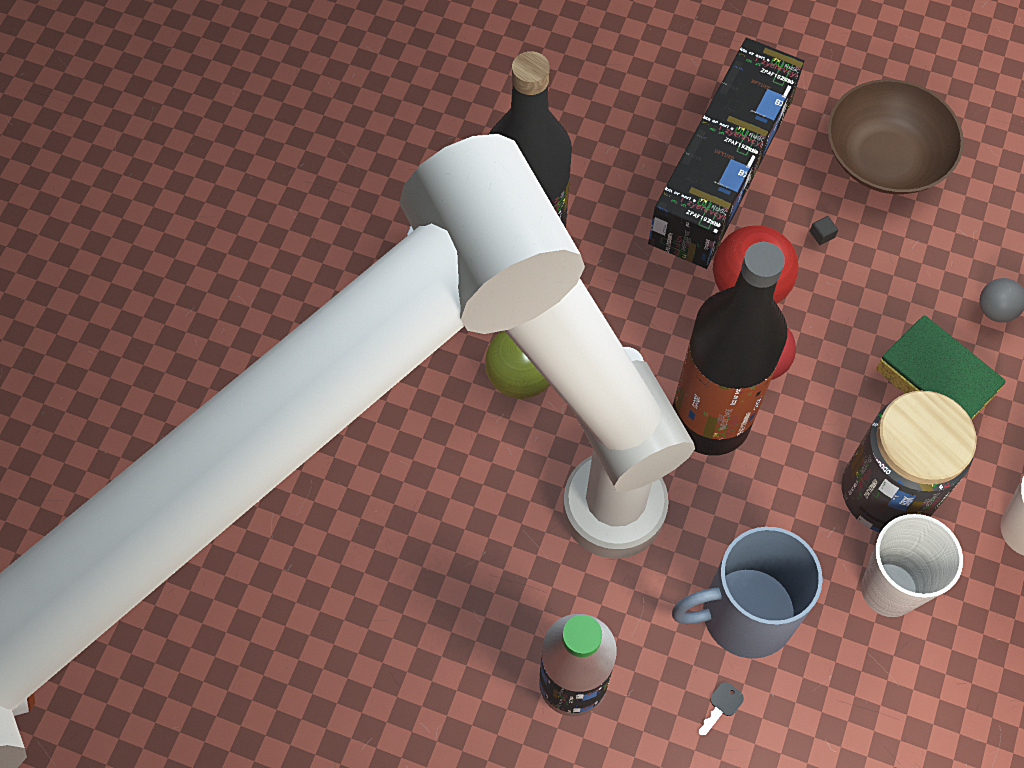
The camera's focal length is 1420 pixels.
<question>does the cup seen at (911, 565) sit further than 180 centimeters away from the lens
Answer in JSON.</question>
<answer>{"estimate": false}</answer>
<question>does the mug seen at (761, 587) sit further than 200 centimeters away from the lens
Answer in JSON.</question>
<answer>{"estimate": false}</answer>
<question>does the bottle seen at (733, 355) sit further than 150 centimeters away from the lens
Answer in JSON.</question>
<answer>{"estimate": false}</answer>
<question>does the spot at (640, 495) sit further than 230 centimeters away from the lens
Answer in JSON.</question>
<answer>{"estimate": false}</answer>
